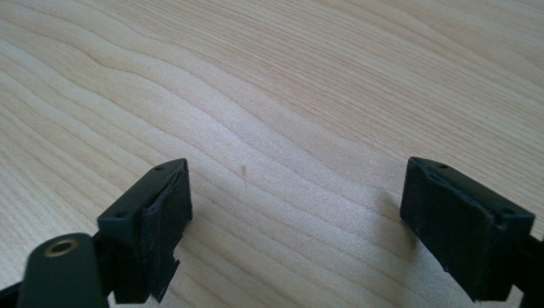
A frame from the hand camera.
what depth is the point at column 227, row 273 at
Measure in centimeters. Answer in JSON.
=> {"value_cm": 9.4}
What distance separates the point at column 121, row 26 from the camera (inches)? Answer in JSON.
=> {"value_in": 6.1}
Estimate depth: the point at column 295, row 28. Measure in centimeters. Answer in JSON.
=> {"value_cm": 15.7}
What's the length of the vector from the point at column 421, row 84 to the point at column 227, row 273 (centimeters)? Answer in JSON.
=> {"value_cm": 12.5}
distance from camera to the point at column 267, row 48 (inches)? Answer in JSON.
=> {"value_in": 5.9}
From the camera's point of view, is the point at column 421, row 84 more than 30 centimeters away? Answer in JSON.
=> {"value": false}
